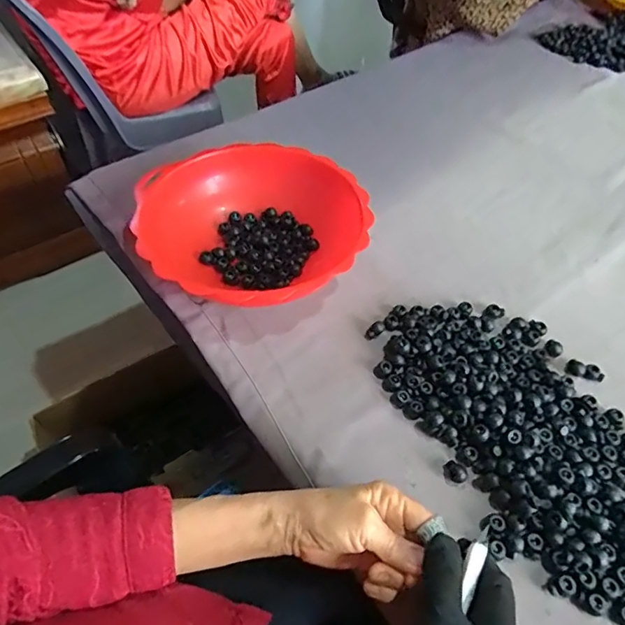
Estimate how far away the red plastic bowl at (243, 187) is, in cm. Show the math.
Edge pixels: (129, 223), (374, 221)
True size: about 27.0 cm
Apparent size = sqrt((374 - 129)^2 + (223 - 221)^2) = 245 px
Focal length: about 500 px
Depth = focal length * true size / apparent size = 500 * 27.0 / 245 = 55.1 cm
